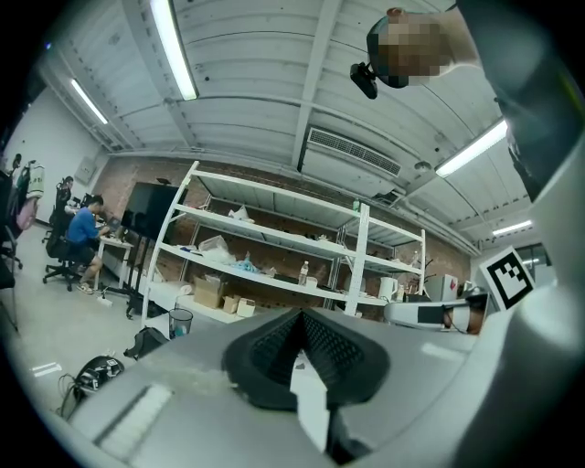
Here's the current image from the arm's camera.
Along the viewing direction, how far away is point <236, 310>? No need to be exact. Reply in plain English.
The camera is 111cm from point <236, 310>.
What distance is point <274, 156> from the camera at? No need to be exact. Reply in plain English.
Approximately 205cm.
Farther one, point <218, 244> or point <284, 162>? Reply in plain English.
My answer is point <284, 162>.
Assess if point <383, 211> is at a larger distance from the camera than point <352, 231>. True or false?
true
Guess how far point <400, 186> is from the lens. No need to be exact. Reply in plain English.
186cm, roughly.
